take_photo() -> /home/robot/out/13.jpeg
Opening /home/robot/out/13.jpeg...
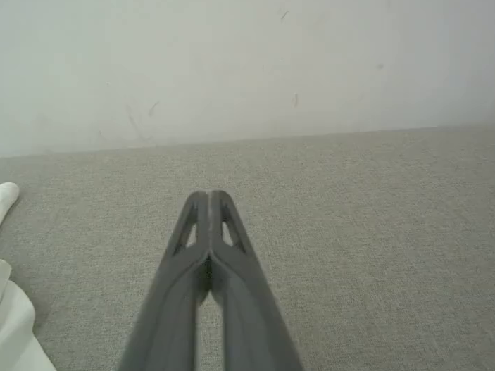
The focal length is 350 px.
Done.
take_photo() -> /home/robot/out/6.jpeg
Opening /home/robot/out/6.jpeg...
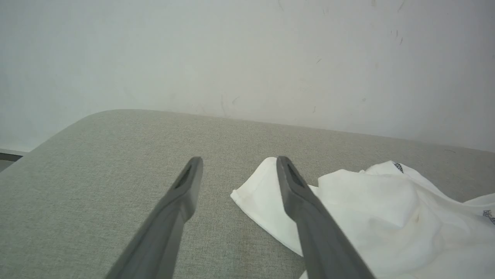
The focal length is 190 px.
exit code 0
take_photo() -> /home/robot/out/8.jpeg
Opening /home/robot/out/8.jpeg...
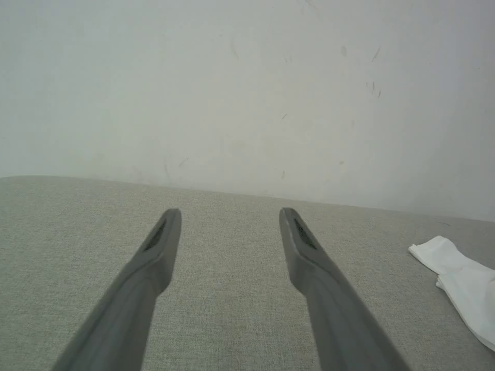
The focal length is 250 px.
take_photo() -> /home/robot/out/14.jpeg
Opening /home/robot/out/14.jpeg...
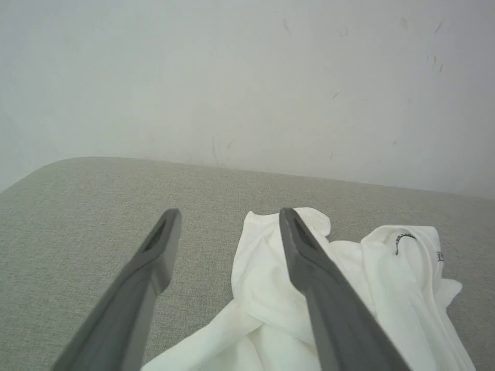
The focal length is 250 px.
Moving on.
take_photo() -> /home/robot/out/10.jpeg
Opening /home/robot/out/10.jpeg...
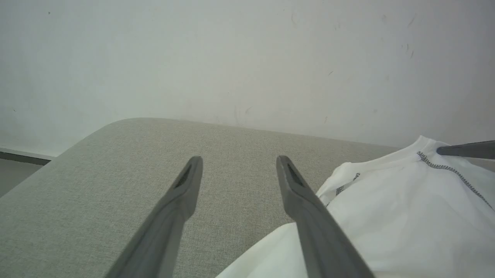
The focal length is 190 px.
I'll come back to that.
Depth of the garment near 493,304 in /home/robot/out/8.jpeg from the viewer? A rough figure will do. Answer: Around 0.24 m.
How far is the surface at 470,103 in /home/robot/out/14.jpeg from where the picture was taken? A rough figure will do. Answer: 0.50 m or so.
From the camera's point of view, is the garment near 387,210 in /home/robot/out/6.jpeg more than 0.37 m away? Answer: No
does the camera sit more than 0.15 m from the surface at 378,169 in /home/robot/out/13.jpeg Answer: Yes
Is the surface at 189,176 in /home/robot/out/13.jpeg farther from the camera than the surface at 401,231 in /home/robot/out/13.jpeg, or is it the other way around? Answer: The surface at 189,176 in /home/robot/out/13.jpeg is further.
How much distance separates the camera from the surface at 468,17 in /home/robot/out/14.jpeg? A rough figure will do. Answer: 0.42 m, roughly.
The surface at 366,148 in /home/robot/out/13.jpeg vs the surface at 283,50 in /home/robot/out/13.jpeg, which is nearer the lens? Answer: The surface at 366,148 in /home/robot/out/13.jpeg.
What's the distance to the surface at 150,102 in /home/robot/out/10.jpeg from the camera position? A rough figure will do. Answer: 0.59 m, roughly.
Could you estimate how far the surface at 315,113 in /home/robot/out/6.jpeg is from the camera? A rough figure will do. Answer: That's 0.55 m.
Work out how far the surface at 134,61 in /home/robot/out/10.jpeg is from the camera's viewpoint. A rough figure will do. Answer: Roughly 0.53 m from the viewpoint.
